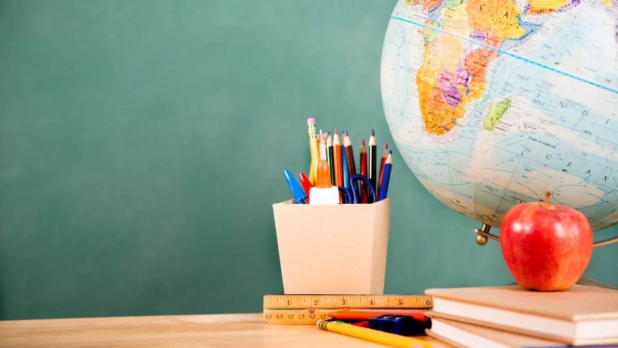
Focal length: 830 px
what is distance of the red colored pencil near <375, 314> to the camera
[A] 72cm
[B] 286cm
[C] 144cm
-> [A]
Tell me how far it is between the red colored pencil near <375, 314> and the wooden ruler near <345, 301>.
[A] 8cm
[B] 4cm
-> [B]
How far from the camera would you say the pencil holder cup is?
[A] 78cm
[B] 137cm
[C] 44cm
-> [A]
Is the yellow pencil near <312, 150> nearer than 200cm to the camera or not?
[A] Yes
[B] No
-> [A]
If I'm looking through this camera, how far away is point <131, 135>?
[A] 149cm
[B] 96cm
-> [B]
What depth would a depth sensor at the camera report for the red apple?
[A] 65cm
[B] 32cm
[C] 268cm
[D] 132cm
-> [A]
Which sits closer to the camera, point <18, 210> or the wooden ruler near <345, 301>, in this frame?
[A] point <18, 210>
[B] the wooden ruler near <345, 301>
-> [B]
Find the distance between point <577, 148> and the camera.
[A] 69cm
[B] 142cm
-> [A]
